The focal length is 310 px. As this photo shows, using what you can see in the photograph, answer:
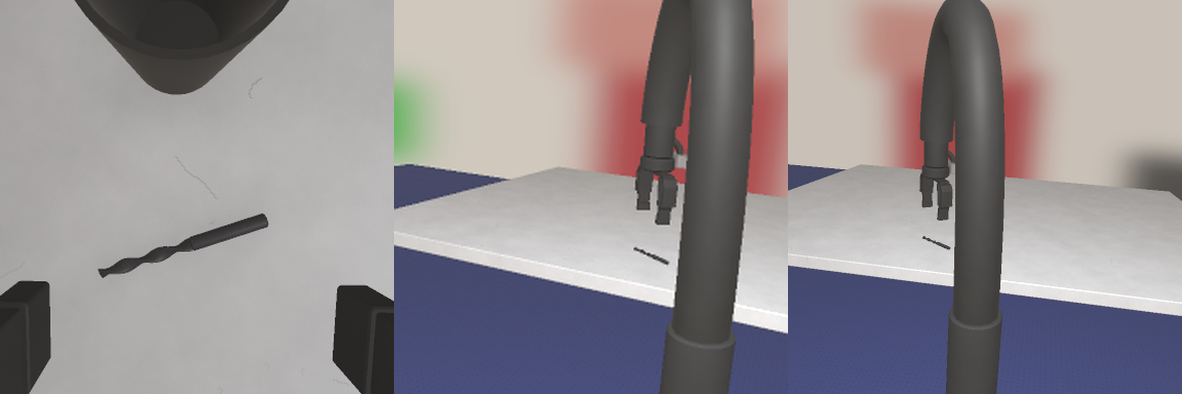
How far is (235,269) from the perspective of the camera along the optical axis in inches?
7.38

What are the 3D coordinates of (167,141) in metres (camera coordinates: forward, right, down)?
(0.178, -0.017, -0.032)

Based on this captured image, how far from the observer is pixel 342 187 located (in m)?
0.189

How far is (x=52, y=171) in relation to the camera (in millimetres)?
174

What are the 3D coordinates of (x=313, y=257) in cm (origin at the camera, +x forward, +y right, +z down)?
(19.1, 6.7, 3.6)

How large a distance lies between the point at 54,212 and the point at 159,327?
0.092 metres

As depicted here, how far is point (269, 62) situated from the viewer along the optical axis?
0.180 meters

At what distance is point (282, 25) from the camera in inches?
7.04

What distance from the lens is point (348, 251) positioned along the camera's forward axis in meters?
0.192

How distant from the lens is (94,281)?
181mm

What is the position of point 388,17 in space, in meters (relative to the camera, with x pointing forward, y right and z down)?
(0.183, 0.103, -0.099)

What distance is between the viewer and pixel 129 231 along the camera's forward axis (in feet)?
0.591

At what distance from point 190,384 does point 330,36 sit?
21.7 centimetres

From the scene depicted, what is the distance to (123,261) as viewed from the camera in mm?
176

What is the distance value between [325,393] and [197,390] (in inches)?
3.04
